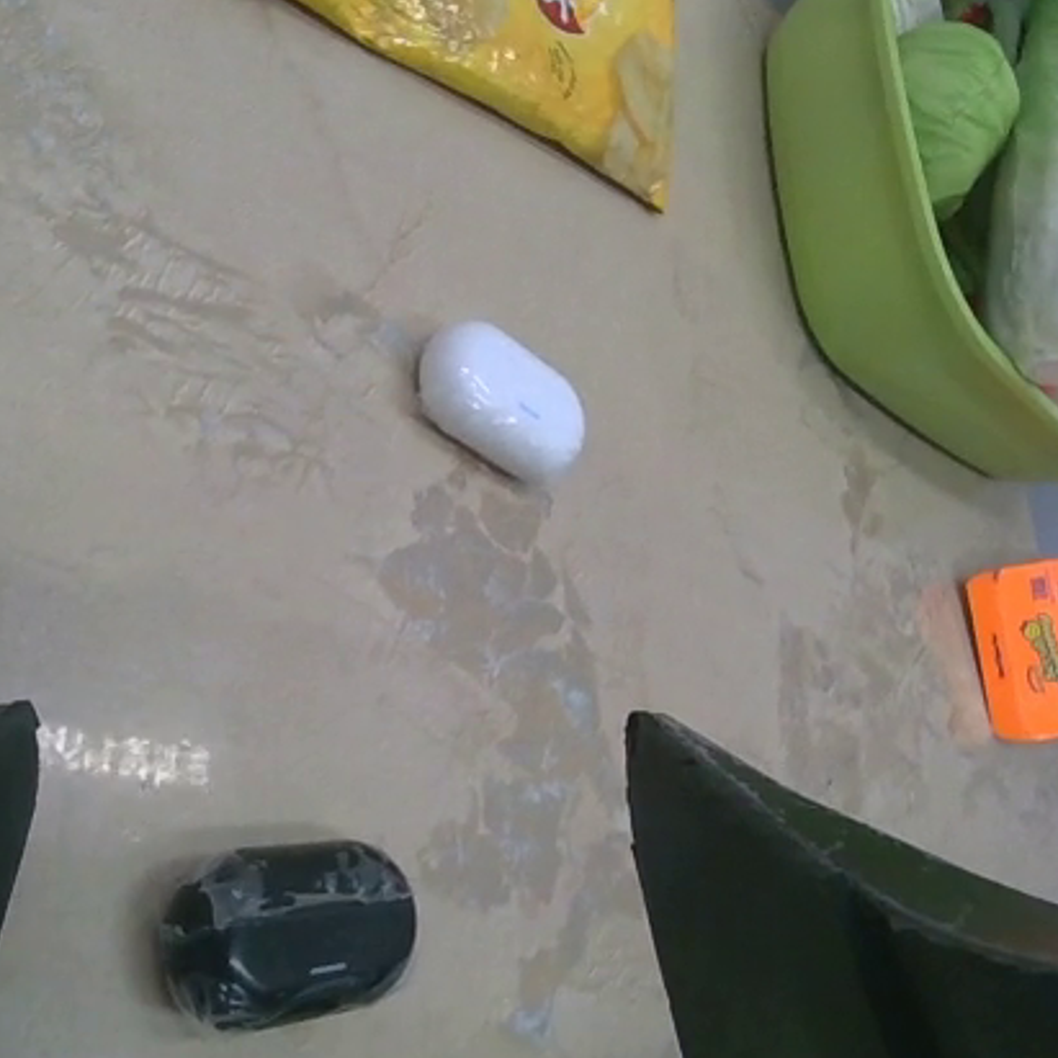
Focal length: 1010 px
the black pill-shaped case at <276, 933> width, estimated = 3.7 cm
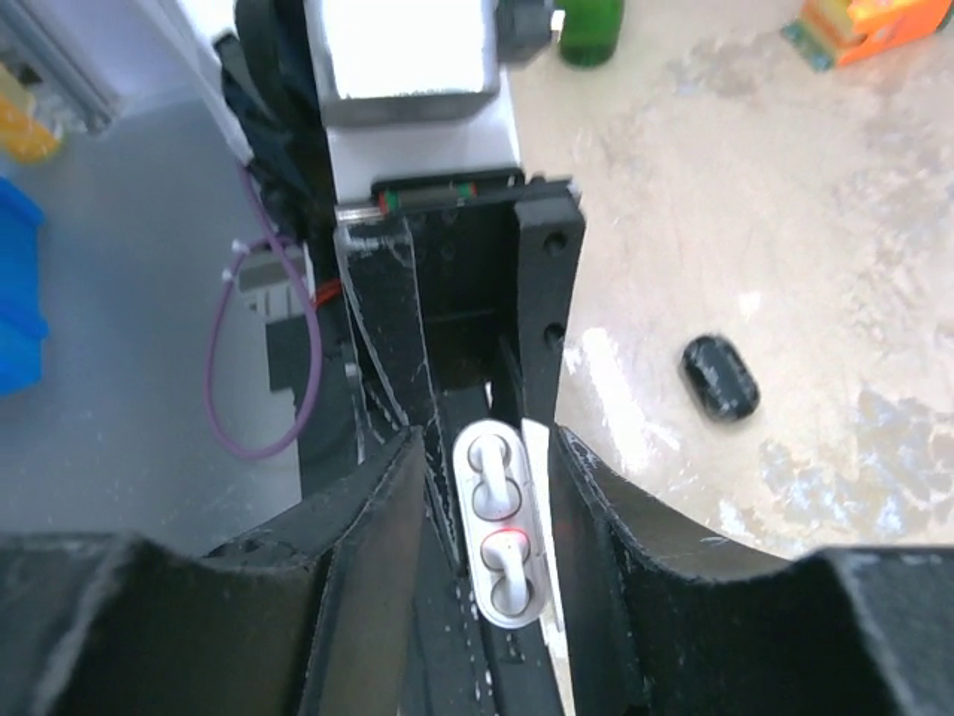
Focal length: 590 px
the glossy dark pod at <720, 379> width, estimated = 3.9 cm
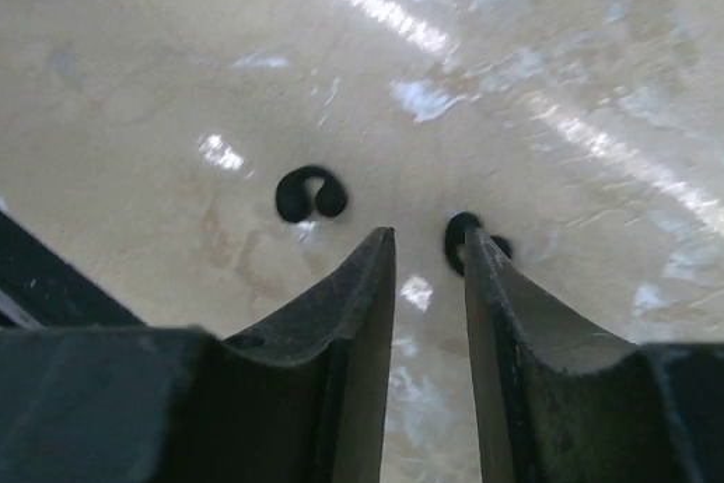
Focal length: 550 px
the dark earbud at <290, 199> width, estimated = 1.8 cm
